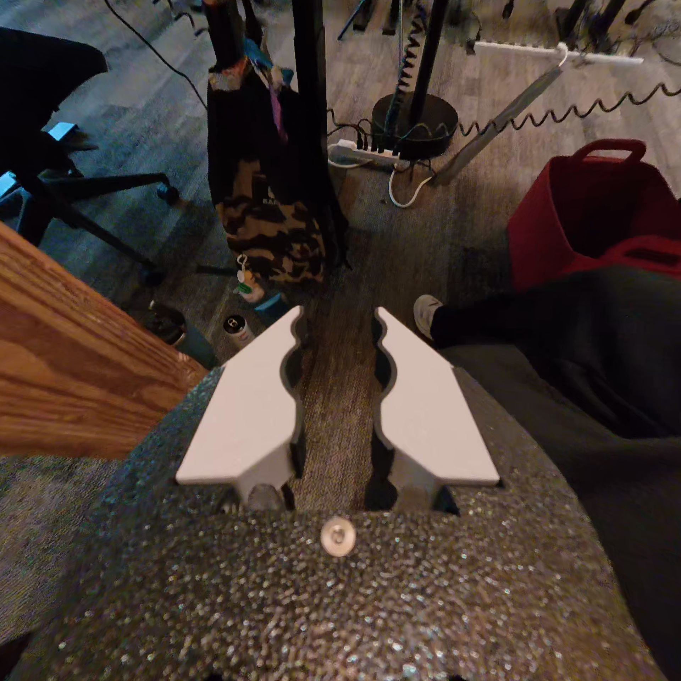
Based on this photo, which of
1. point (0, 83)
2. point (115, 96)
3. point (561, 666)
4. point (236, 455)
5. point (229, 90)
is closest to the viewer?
point (561, 666)

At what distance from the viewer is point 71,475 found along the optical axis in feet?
2.331

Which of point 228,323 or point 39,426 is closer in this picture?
point 39,426

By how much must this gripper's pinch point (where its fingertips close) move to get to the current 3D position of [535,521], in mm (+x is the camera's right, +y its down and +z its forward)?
(38, 50, -97)

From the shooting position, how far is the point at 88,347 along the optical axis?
0.318 m

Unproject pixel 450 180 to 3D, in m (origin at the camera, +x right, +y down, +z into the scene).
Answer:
(0.448, -0.650, 1.162)

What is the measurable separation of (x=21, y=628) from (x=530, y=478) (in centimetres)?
104.2

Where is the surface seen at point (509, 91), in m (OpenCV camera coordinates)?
(0.864, -1.269, 1.457)

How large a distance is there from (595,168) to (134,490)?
1.222m

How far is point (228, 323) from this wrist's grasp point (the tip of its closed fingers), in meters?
0.628

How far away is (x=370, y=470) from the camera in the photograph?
2.334ft

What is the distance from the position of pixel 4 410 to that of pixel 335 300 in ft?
2.453

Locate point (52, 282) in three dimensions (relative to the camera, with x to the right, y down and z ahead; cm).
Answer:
(-27.2, -5.5, 27.0)

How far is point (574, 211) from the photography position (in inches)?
36.30

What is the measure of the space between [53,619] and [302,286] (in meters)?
0.929

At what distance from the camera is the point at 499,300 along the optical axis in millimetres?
492

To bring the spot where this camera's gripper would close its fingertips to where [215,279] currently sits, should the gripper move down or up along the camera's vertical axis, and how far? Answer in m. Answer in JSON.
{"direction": "up", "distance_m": 0.188}

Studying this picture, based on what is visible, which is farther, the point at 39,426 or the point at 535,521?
the point at 39,426

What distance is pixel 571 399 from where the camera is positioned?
0.255 metres

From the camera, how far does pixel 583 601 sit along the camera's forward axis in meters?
0.046

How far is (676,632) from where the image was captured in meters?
0.121

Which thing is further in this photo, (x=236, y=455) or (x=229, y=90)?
(x=229, y=90)

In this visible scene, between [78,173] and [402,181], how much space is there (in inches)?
50.16

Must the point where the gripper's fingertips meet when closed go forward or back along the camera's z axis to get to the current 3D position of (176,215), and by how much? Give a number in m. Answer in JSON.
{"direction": "forward", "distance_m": 0.919}

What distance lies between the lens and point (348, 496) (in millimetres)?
687

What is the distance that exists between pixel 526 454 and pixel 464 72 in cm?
216.5

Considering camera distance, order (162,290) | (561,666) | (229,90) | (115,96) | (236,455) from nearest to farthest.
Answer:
(561,666)
(236,455)
(229,90)
(162,290)
(115,96)
